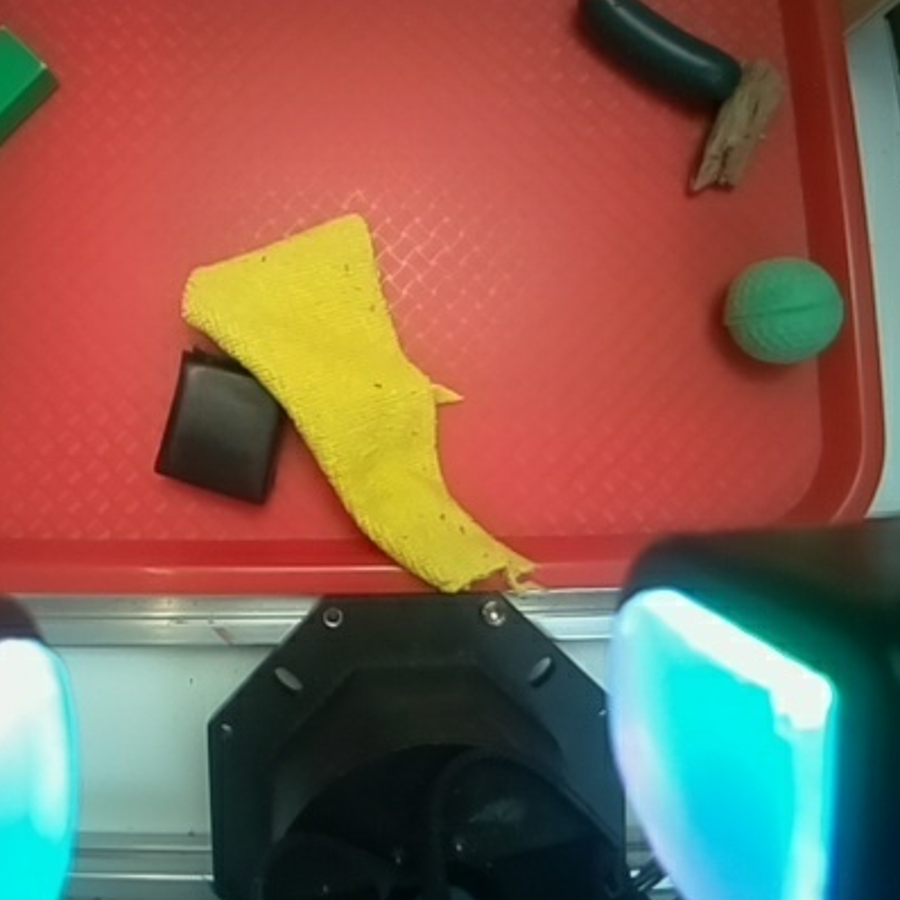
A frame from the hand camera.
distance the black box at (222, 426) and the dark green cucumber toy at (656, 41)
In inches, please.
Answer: roughly 9.3 in
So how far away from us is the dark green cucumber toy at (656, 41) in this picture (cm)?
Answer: roughly 30.3 cm
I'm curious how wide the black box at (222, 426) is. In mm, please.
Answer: roughly 41 mm
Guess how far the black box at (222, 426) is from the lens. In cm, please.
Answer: roughly 27.3 cm
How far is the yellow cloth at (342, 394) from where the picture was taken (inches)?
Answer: roughly 11.1 in
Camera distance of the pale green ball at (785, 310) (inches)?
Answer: roughly 11.2 in
